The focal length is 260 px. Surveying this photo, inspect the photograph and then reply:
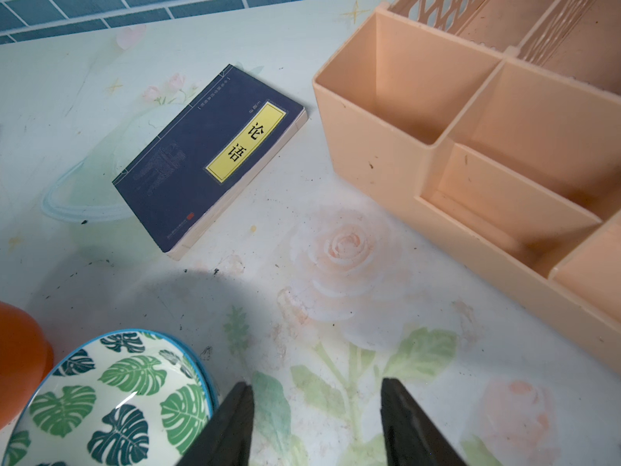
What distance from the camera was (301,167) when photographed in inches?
10.12

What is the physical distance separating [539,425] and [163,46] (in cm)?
55.3

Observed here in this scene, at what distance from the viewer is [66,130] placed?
361 mm

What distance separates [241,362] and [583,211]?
0.759ft

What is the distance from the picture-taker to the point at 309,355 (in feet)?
0.650

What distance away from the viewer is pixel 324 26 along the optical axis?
0.322 meters

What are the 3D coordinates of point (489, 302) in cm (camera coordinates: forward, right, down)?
(18.6, 12.7, 4.6)

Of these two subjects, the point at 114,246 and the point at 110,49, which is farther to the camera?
the point at 110,49

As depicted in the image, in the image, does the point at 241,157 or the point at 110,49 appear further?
the point at 110,49

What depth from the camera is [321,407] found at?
0.185 m

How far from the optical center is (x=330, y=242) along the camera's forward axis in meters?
0.226

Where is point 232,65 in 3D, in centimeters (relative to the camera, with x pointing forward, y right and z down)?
(31.4, -9.2, -18.5)

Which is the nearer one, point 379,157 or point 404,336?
point 379,157

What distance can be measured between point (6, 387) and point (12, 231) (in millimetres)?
218

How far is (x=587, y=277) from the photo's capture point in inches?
5.93

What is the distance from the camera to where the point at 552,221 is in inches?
5.75

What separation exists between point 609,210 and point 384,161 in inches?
4.41

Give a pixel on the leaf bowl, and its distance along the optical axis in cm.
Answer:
[115, 404], 18.4 cm
